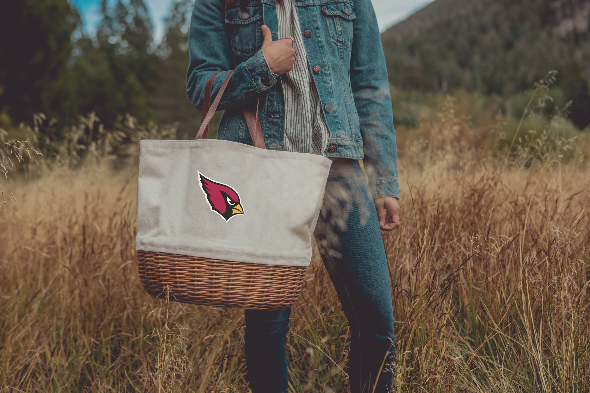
> What depth does the camera see the jacket cuff at <260, 72> at?
~120.5 cm.
> Quick check: the canvas tote bag at <226, 218> wider than 23 cm?
Yep.
> How far does the cardinal bird head graphic at <221, 198> extend at its longest?
~13.2 cm.
> Is it the canvas tote bag at <226, 218> or the jacket chest pocket at <244, 31> that's closer to the camera?
The canvas tote bag.
> Judging from the image, how far is the jacket cuff at <260, 72> from the jacket chest pocket at <244, 31>?
~17.4 cm.
